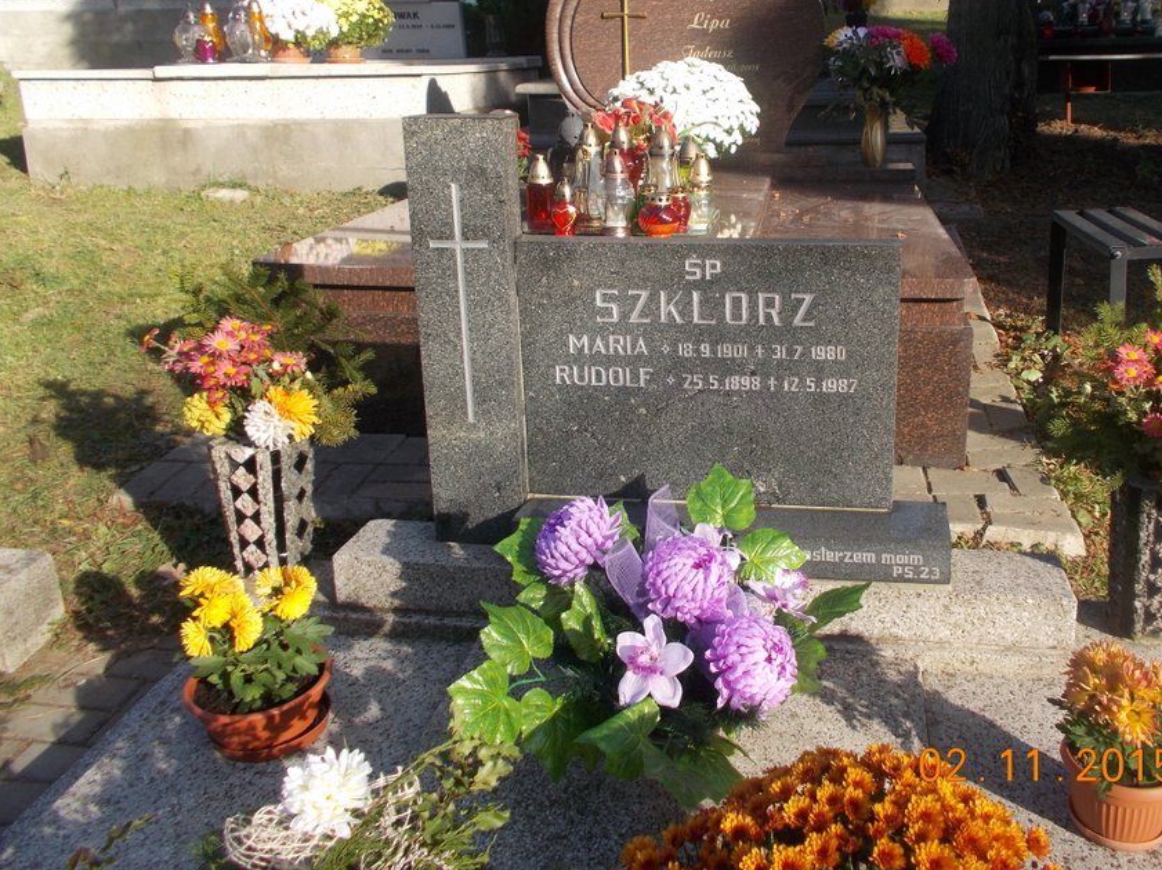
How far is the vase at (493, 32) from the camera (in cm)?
635.0
